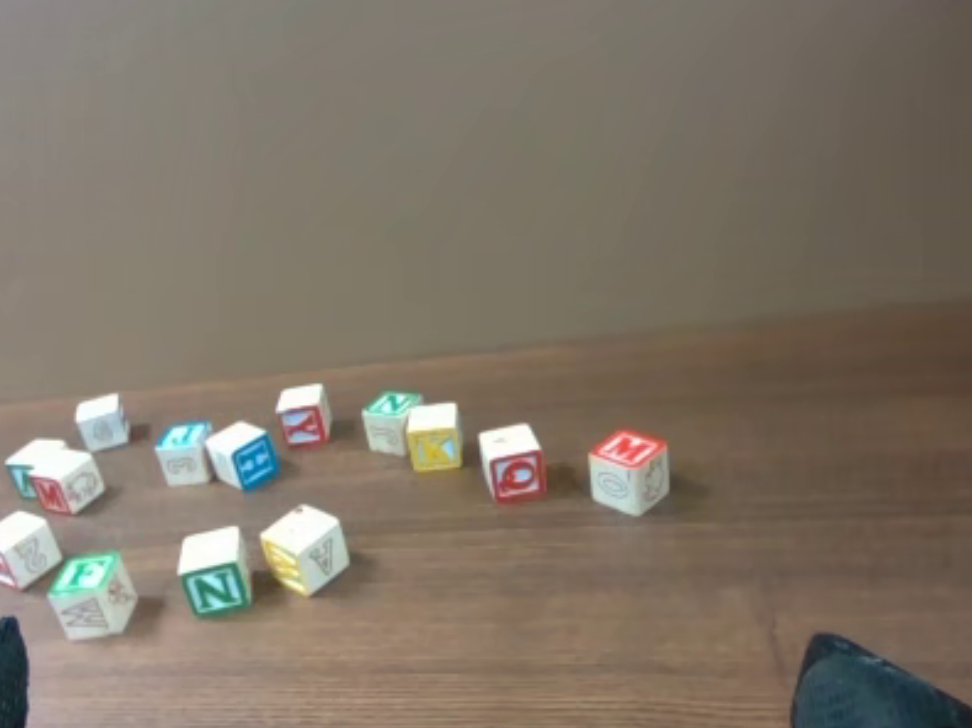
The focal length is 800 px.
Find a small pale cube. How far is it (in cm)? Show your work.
Location: (20, 554)
Endpoints: (2, 522), (38, 577)
Size in the image = sqrt((38 - 2)^2 + (577 - 522)^2) = 66 px
True size: about 3.8 cm
Distance = focal length * true size / size in the image = 800 * 3.8 / 66 = 46.1 cm
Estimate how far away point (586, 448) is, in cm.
47.3
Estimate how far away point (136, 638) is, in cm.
39.2
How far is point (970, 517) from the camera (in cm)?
36.1
